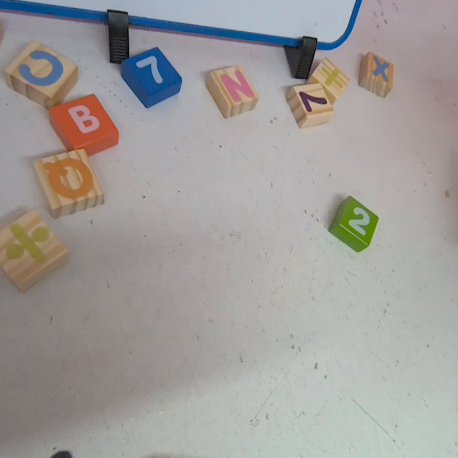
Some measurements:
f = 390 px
**Question:** Of two statements, 'the blue cube at (152, 78) is left of the centre' and 'the blue cube at (152, 78) is right of the centre', which is true, the first or the second?
**Answer:** The first.

**Question:** In a selfie-style mirrored version of this photo, is the blue cube at (152, 78) on the left side?
**Answer:** No.

